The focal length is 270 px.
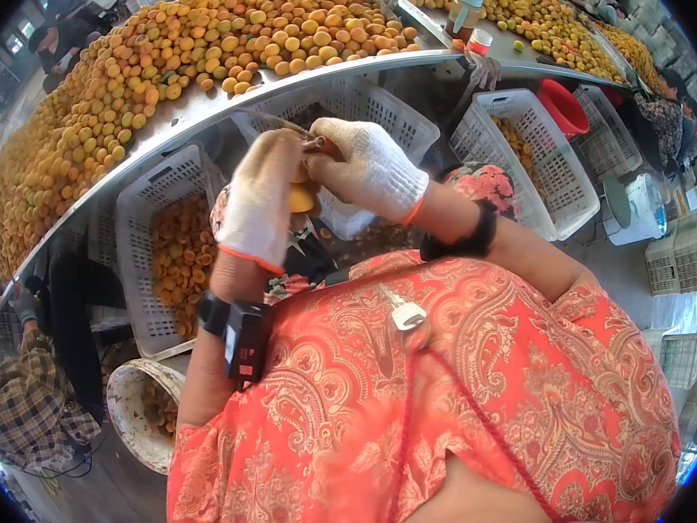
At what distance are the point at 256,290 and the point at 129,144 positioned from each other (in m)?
0.66

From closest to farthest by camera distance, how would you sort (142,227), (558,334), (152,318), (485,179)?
(558,334), (485,179), (152,318), (142,227)

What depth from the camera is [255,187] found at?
19.9 centimetres

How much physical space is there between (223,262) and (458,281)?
0.20m

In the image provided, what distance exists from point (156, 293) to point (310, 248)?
629mm

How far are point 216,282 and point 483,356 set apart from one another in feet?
0.71

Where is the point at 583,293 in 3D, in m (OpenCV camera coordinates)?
(0.235, 0.033, 0.187)

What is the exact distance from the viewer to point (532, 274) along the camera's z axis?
217 mm

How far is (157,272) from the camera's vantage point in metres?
0.68

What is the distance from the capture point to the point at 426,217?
0.739 ft

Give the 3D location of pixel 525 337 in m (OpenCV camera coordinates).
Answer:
(0.123, 0.053, 0.151)

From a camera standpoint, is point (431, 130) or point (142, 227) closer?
point (431, 130)

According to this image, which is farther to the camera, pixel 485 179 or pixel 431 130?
pixel 431 130

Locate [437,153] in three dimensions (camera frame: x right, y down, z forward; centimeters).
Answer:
(32.1, -38.3, 85.9)

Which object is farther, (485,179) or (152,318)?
(152,318)

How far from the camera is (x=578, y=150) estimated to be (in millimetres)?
998

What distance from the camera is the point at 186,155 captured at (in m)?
0.65

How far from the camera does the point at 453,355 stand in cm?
16.1

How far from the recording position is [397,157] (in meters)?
0.22

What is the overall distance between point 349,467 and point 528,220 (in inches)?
33.75

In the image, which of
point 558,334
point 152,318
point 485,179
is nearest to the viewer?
point 558,334

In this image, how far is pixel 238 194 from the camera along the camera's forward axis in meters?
0.20

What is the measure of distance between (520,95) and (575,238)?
2.205 ft
